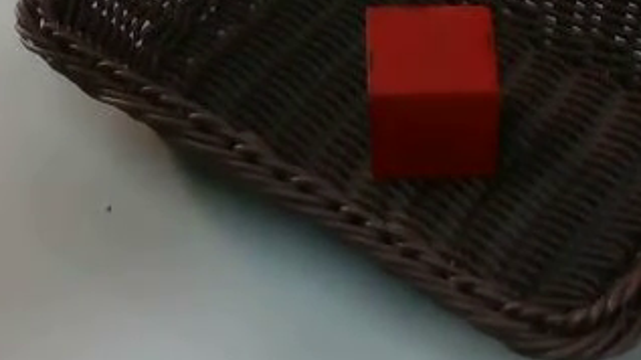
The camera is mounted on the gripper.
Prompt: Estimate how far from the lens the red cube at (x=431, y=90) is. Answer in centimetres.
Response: 46.1cm.

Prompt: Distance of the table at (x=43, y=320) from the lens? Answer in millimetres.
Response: 472mm from the camera.

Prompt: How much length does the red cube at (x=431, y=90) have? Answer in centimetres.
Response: Maybe 6.9cm.

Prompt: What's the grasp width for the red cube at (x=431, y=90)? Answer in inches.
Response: 1.9in wide.

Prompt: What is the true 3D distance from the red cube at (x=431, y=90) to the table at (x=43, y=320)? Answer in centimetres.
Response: 17.2cm

